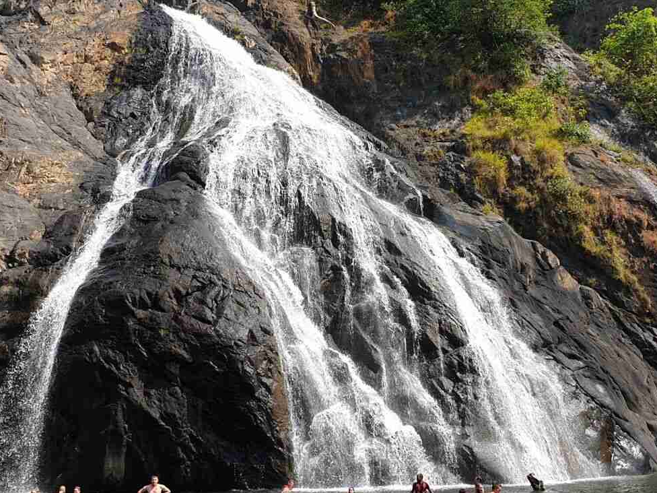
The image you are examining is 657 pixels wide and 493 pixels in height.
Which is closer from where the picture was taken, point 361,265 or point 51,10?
point 361,265

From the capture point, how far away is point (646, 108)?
4274cm

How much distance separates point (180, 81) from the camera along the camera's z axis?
36.9 m

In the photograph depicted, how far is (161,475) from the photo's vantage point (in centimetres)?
1883

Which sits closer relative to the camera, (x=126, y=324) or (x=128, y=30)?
(x=126, y=324)

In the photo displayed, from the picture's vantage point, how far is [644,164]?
39.3 m

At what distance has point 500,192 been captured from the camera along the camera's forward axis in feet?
118

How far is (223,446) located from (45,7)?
30.0 metres

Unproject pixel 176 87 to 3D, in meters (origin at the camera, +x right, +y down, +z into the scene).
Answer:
(-7.95, -8.31, 36.66)

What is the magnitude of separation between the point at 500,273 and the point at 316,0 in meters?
29.9

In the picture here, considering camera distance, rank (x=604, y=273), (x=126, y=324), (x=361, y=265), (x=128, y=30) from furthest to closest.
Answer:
1. (x=128, y=30)
2. (x=604, y=273)
3. (x=361, y=265)
4. (x=126, y=324)

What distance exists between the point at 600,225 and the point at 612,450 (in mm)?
13409

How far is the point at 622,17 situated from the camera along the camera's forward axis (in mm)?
48033

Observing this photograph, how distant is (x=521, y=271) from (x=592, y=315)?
12.0 feet

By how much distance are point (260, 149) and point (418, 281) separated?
8.77 metres

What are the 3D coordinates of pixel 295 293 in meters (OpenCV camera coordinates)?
(-1.13, 1.61, 23.82)

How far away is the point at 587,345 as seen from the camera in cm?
2773

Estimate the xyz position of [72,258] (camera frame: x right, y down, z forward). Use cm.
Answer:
(-869, 42, 2391)

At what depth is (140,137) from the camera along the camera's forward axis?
34400 mm

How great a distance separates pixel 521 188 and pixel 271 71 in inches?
614

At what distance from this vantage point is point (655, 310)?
32.3 meters

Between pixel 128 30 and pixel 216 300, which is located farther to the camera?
pixel 128 30

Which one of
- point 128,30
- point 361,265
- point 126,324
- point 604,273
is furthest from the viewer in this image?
point 128,30
